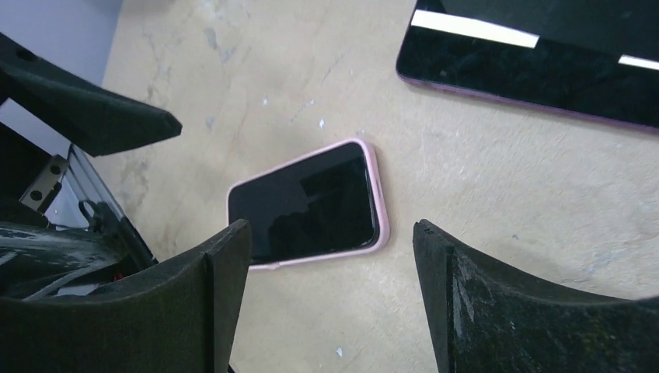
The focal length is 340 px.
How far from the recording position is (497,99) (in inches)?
6.94

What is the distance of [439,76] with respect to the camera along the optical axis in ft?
0.633

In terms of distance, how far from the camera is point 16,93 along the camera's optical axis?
6.85 inches

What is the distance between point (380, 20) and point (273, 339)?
253 millimetres

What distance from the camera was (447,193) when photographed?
19.5cm

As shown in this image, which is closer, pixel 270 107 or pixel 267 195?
pixel 267 195

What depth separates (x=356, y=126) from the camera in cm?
23.7

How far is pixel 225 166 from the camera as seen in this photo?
1.068 ft

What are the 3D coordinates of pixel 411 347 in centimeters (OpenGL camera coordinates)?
(4.5, -9.3, -20.1)

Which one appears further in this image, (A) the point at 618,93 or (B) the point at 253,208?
(B) the point at 253,208

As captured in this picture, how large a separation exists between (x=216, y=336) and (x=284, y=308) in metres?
0.169

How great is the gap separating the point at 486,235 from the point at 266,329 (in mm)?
191

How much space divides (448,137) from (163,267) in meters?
0.163

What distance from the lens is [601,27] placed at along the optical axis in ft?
0.491

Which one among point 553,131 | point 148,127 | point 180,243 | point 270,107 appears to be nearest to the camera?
point 553,131

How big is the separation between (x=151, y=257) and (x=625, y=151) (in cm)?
44.3

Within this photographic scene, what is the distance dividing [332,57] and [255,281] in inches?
7.63

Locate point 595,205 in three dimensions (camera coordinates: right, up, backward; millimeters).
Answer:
(119, -6, -153)

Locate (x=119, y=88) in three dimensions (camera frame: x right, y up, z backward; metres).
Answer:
(-0.326, 0.155, -0.503)

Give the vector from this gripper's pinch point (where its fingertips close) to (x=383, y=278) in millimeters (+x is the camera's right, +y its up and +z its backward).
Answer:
(32, -40, -66)

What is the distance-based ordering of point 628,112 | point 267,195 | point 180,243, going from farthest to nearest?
point 180,243 → point 267,195 → point 628,112

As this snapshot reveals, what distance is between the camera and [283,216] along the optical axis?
256mm

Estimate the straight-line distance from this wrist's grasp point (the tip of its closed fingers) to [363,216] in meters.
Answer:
0.065

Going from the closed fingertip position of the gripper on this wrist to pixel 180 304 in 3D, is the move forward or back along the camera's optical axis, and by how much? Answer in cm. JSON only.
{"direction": "back", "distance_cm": 6.8}

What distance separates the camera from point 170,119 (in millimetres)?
186

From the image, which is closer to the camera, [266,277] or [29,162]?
[29,162]

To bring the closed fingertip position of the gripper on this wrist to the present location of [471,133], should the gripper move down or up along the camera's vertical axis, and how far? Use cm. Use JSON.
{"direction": "up", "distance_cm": 4.8}
